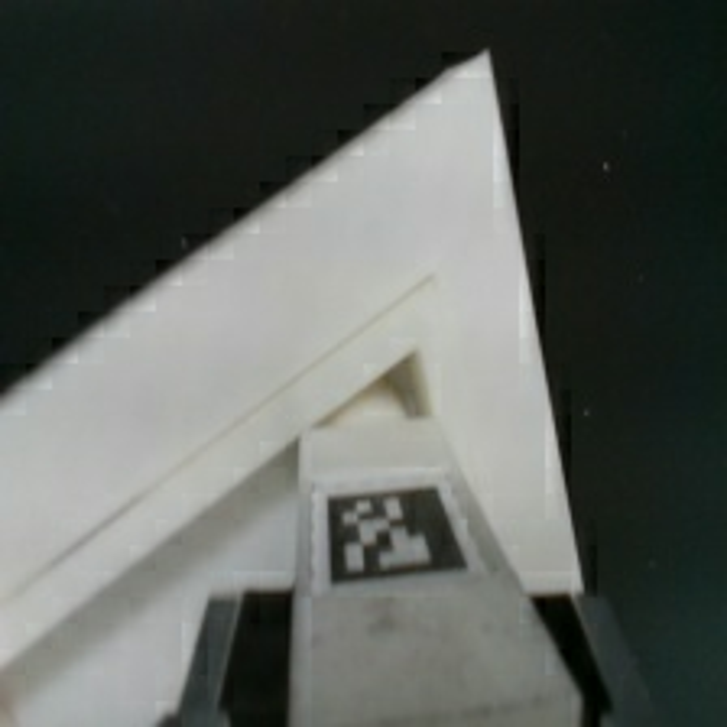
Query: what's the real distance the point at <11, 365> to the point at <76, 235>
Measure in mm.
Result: 25
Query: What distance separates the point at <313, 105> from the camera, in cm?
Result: 13
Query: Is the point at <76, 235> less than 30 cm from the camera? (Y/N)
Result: Y.
